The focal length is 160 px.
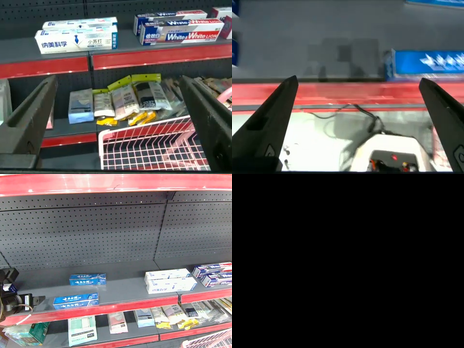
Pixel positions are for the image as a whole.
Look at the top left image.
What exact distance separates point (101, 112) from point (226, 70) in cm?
80.8

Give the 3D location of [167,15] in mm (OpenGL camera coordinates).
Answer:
(160, 223, -506)

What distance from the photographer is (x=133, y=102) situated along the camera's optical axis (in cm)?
76.6

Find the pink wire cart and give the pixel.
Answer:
(154,144)

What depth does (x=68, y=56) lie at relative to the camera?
0.421 m

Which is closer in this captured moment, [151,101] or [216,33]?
[216,33]

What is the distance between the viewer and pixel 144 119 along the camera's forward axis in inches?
29.48

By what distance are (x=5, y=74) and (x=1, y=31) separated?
24.2 cm

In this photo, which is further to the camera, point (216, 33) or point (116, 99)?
point (116, 99)

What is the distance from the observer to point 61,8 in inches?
24.08

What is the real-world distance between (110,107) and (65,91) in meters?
0.283

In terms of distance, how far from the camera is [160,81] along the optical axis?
2.836 ft

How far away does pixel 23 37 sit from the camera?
50.8 centimetres

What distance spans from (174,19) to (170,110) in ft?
1.286

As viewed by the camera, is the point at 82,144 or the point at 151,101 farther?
the point at 82,144

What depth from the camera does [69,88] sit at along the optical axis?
2.887ft

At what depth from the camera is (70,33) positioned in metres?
0.404

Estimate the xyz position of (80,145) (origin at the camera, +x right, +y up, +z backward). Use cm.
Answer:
(-24.1, -38.9, -105.2)
